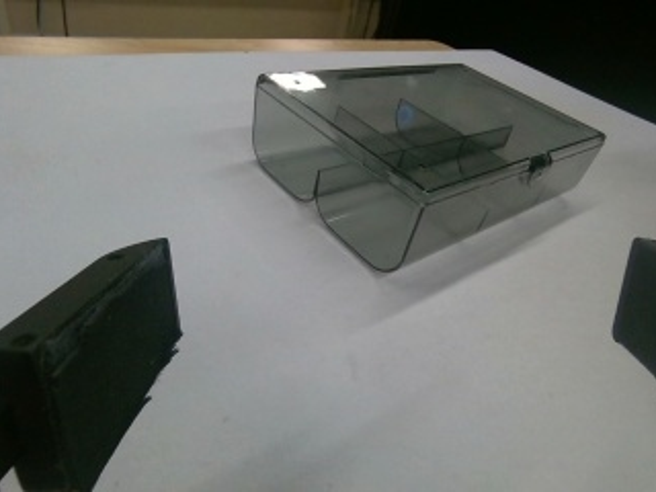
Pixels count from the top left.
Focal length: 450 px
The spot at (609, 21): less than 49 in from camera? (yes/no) yes
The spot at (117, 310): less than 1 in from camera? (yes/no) no
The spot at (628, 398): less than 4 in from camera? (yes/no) no
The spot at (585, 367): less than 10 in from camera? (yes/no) yes
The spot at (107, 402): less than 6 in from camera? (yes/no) yes
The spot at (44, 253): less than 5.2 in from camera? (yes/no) no
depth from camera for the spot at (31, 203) about 7.8 in
